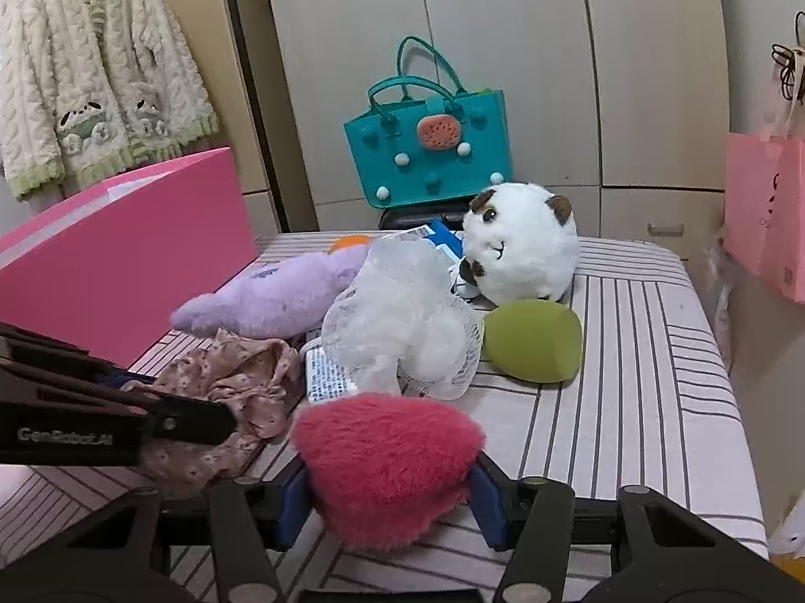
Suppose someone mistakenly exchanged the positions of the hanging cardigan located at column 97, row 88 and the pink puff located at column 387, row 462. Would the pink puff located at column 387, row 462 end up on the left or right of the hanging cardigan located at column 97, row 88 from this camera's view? Left
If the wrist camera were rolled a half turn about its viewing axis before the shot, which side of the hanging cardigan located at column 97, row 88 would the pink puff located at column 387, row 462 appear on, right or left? Left
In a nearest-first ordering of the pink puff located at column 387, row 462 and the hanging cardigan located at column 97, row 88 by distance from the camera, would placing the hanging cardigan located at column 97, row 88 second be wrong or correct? Correct
